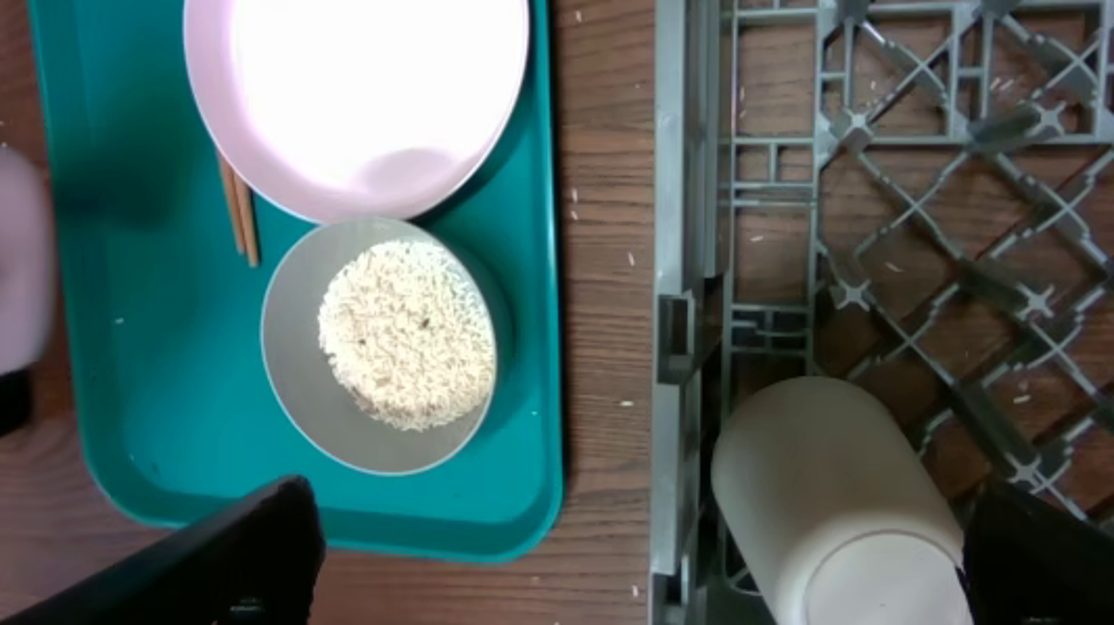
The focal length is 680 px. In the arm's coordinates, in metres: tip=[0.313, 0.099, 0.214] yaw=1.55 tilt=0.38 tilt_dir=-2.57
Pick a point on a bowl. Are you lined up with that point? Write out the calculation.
Bowl: pixel (356, 32)
Spot straight below the gripper: (747, 288)
Error right in the image ≈ -0.195 m
Error up in the image ≈ 0.121 m
Image right, in the arm's axes = (cos(yaw), sin(yaw)) = (cos(1.55), sin(1.55)) = (0.021, 1.000)
Image up, in the arm's axes = (-sin(yaw), cos(yaw)) = (-1.000, 0.021)
Move = error right × image right + error up × image up = -0.195 × (0.021, 1.000) + 0.121 × (-1.000, 0.021) = (-0.125, -0.192) m
Goal = tip + move = (0.313, 0.099) + (-0.125, -0.192) = (0.188, -0.093) m
Distance to move = √((-0.125)² + (-0.192)²) = 0.229 m
Lined up (within 0.02 m)? 0.229 ≥ 0.02, so no
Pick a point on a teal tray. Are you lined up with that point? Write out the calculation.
Teal tray: pixel (189, 433)
Spot straight below the gripper: (747, 288)
Error right in the image ≈ -0.322 m
Error up in the image ≈ -0.100 m
Image right, in the arm's axes = (cos(yaw), sin(yaw)) = (cos(1.55), sin(1.55)) = (0.021, 1.000)
Image up, in the arm's axes = (-sin(yaw), cos(yaw)) = (-1.000, 0.021)
Move = error right × image right + error up × image up = -0.322 × (0.021, 1.000) + (-0.100) × (-1.000, 0.021) = (0.093, -0.324) m
Goal = tip + move = (0.313, 0.099) + (0.093, -0.324) = (0.406, -0.225) m
Distance to move = √(0.093² + (-0.324)²) = 0.337 m
Lined up (within 0.02 m)? 0.337 ≥ 0.02, so no
